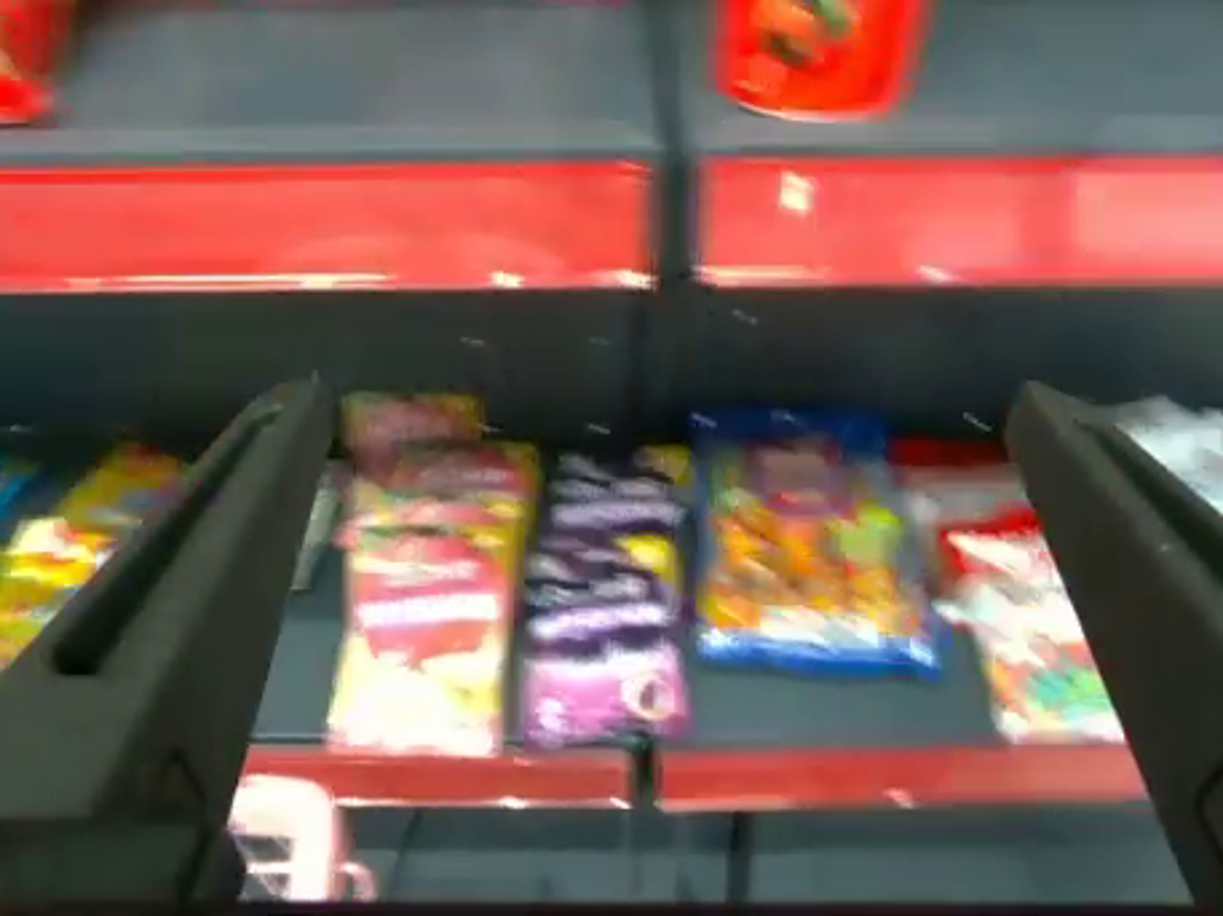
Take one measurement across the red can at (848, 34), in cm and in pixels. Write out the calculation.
Physical size ~ 6.3 cm
Endpoints: (726, 34), (919, 34)
Size in the image = 919 - 726 = 193 px
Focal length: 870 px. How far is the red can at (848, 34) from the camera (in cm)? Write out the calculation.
Depth = focal length * physical size / size in the image = 870 * 6.3 / 193 = 28.4 cm
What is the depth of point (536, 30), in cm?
35.8
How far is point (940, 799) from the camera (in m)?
0.597
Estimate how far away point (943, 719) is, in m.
0.576
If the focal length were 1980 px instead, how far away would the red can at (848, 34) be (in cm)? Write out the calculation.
Depth = focal length * physical size / size in the image = 1980 * 6.3 / 193 = 64.6 cm
